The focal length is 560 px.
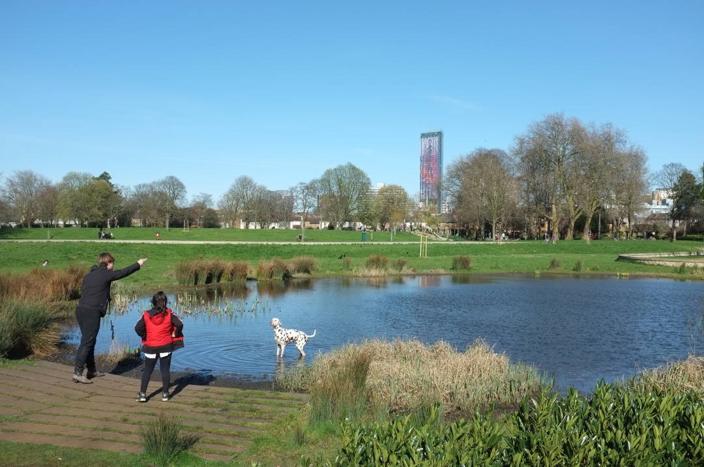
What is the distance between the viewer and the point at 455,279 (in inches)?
1318

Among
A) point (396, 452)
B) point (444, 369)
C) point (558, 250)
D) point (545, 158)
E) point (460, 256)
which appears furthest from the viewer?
point (545, 158)

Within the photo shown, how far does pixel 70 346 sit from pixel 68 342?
2.60 feet

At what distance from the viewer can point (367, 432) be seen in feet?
16.2

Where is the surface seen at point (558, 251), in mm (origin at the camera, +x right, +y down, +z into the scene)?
(20304, 1791, 54594)

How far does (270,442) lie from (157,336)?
281 cm

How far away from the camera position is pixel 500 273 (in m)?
37.3

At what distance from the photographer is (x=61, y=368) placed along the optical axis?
9852mm

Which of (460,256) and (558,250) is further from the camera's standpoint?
(558,250)

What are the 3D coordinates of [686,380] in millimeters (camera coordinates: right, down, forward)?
(5155, 2269, 8570)

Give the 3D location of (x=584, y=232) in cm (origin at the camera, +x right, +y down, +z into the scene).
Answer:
(3025, -8, 7244)

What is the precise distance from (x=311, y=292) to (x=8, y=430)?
1893 centimetres

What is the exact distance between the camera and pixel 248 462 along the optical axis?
5.91m

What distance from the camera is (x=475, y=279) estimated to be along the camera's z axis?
33594mm

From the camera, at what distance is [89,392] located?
8.32 metres

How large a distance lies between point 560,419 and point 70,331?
44.9 ft

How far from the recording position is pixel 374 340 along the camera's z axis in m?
11.6

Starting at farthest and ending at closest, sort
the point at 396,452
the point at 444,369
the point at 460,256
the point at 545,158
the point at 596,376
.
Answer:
1. the point at 545,158
2. the point at 460,256
3. the point at 596,376
4. the point at 444,369
5. the point at 396,452

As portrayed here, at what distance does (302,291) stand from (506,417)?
65.8 feet

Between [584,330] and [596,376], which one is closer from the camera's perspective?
[596,376]

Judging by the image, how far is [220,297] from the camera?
896 inches

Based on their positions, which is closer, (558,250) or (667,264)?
(667,264)

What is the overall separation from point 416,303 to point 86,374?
50.5ft
